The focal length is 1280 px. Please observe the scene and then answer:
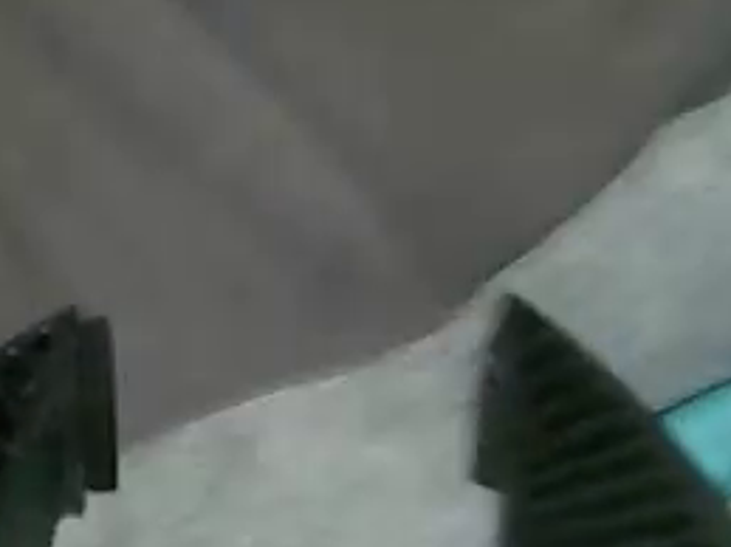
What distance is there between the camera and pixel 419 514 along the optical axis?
0.260 meters

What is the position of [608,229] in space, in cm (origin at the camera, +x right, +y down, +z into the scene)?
(4.3, -0.8, 23.6)

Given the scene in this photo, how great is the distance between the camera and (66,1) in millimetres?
201

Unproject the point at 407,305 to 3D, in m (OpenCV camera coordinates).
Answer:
(0.008, 0.006, 0.237)

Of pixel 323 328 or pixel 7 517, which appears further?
pixel 323 328

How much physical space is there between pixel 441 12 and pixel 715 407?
0.299 feet

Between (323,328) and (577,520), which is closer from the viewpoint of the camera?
(577,520)

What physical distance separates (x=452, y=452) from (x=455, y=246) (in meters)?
0.044

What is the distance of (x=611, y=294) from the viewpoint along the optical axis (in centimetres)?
24.2

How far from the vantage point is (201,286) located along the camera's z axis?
0.752 feet

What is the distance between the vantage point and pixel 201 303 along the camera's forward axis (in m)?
0.231

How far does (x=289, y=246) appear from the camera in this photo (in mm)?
228

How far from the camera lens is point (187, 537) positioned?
255mm

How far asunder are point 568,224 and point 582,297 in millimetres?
16

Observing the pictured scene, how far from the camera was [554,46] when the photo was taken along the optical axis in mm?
218

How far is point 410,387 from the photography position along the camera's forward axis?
24.5cm

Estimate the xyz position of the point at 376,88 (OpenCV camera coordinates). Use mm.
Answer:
(2, -31, 217)

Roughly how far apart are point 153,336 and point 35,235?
29 millimetres

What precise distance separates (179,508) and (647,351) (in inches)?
3.68
